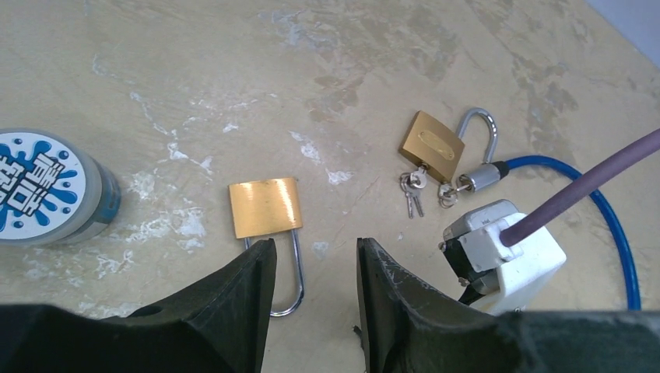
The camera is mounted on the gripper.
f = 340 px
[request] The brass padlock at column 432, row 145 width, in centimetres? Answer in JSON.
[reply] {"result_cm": 6.6}
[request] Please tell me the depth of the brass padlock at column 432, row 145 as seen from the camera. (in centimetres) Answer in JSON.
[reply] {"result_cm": 34.5}
